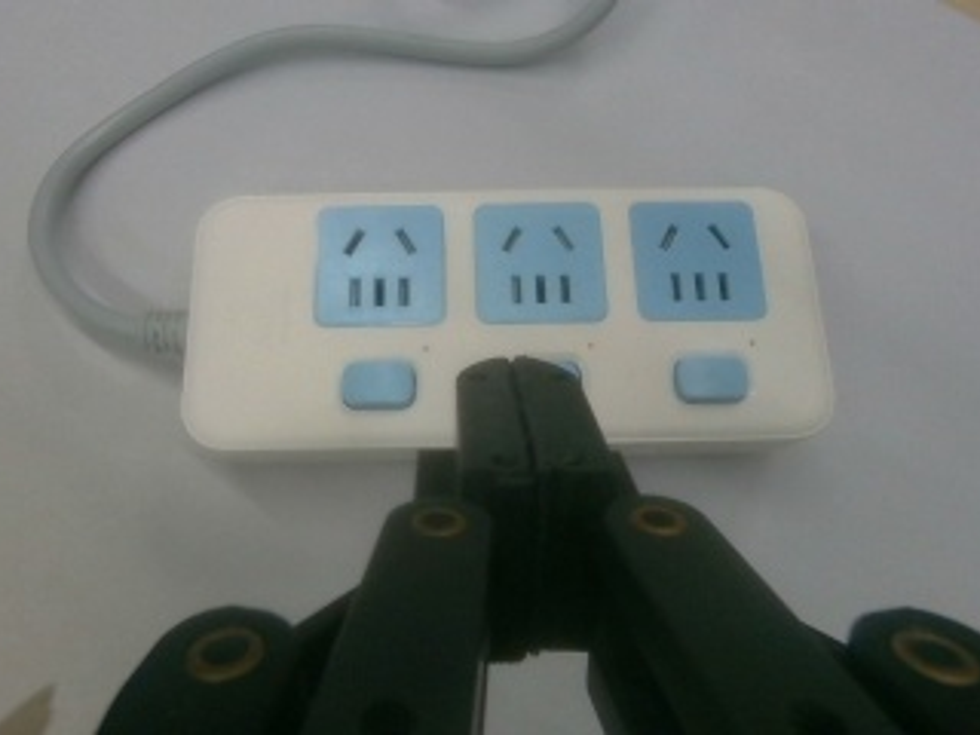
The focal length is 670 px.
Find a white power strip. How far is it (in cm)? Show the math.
Position in the image: (500, 313)
Edge pixels: (190, 325), (817, 317)
Apparent size = √((817 − 190)² + (325 − 317)²) = 627 px
True size ≈ 16.3 cm
Distance from the camera = focal length × true size ÷ apparent size = 670 × 16.3 ÷ 627 = 17.4 cm
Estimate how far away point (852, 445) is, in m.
0.196
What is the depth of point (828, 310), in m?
0.206
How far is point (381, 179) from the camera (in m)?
0.216
